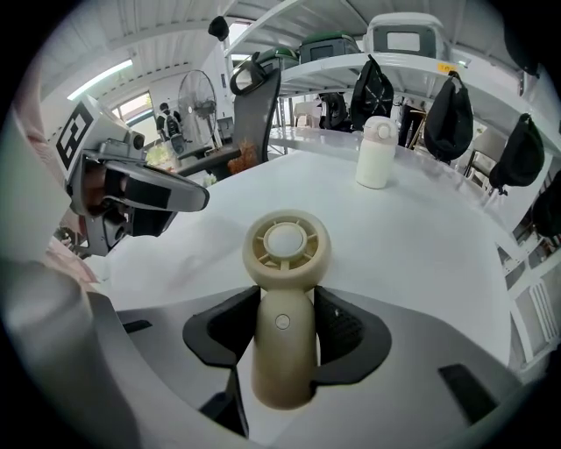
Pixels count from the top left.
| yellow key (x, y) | Yellow key not found |
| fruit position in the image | No fruit in this image |
